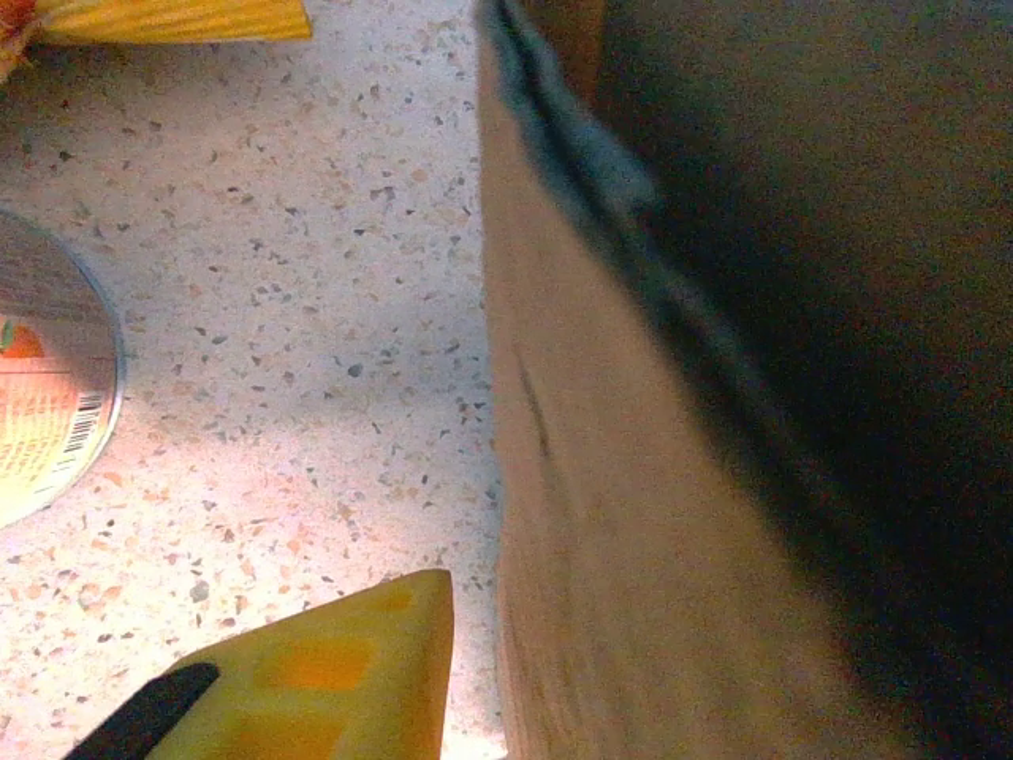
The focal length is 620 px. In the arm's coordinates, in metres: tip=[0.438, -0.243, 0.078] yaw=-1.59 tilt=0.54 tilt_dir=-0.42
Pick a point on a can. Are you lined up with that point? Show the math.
Can: at (60, 341)
Where the gripper would land: (460, 523)
Error right in the picture ≈ -0.078 m
Error up in the picture ≈ 0.042 m
Picture right, in the arm's axes = (cos(yaw), sin(yaw)) = (cos(-1.59), sin(-1.59)) = (-0.019, -1.000)
Picture up, in the arm's axes = (-sin(yaw), cos(yaw)) = (1.000, -0.019)
Move = error right · picture right + error up · picture up = -0.078 · (-0.019, -1.000) + 0.042 · (1.000, -0.019) = (0.043, 0.077) m
New position = tip + move = (0.438, -0.243) + (0.043, 0.077) = (0.481, -0.166) m
Distance to move = √(0.043² + 0.077²) = 0.088 m
Lined up (within 0.02 m)? 0.088 ≥ 0.02, so no
